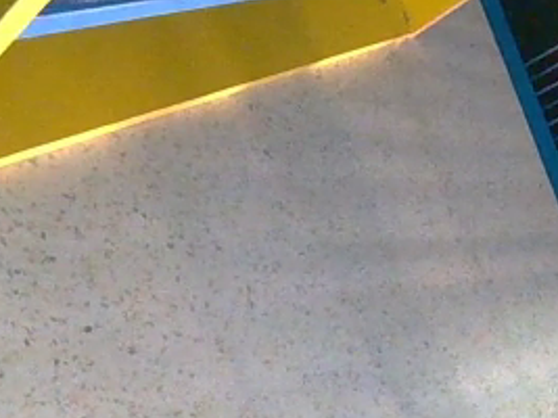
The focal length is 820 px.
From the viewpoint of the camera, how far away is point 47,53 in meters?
0.418

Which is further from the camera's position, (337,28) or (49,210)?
(337,28)

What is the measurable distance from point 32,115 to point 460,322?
339 mm

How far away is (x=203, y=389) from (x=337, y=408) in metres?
0.094

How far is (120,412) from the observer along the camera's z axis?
37.8cm

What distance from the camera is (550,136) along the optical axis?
2.787 ft

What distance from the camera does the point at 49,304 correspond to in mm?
376

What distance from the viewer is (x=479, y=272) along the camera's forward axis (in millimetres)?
635

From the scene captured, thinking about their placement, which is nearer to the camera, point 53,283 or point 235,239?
point 53,283

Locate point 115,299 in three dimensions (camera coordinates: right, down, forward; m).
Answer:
(-0.078, 0.044, 0.400)

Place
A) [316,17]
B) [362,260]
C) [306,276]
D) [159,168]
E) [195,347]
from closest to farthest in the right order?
[195,347] < [159,168] < [306,276] < [362,260] < [316,17]

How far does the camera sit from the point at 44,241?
38.7 centimetres

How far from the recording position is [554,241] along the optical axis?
0.748 metres

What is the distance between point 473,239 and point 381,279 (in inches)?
5.36

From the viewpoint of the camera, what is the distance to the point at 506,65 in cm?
85.3

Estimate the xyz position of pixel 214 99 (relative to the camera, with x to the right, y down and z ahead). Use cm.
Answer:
(-3.9, -6.7, 50.3)

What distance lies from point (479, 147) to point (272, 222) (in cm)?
29.6

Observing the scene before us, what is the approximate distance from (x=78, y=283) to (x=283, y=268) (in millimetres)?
137

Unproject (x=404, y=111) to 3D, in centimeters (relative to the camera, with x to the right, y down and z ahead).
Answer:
(10.2, -7.9, 65.5)

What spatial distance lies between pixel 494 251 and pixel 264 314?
276 mm

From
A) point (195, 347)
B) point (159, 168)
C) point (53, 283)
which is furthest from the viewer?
point (159, 168)

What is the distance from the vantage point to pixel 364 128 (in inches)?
23.78

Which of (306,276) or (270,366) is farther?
(306,276)
